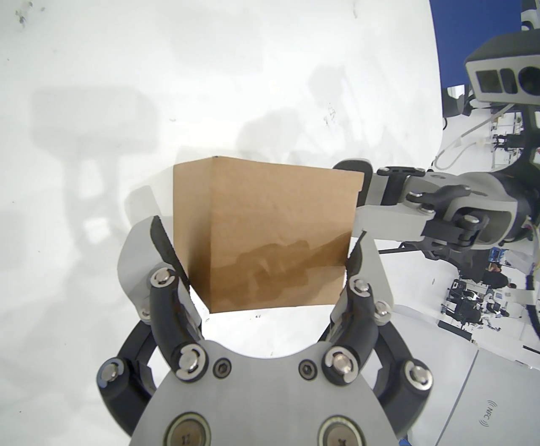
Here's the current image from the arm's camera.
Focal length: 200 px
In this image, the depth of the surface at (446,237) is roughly twelve centimetres.
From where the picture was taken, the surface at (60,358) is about thirteen centimetres away.
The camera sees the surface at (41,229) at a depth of eleven centimetres.
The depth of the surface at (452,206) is twelve centimetres.
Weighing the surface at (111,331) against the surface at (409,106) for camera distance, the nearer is the surface at (111,331).
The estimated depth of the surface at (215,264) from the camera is ten centimetres.
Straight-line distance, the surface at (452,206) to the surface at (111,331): twenty-six centimetres.
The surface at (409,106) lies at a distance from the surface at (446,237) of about thirty-seven centimetres.
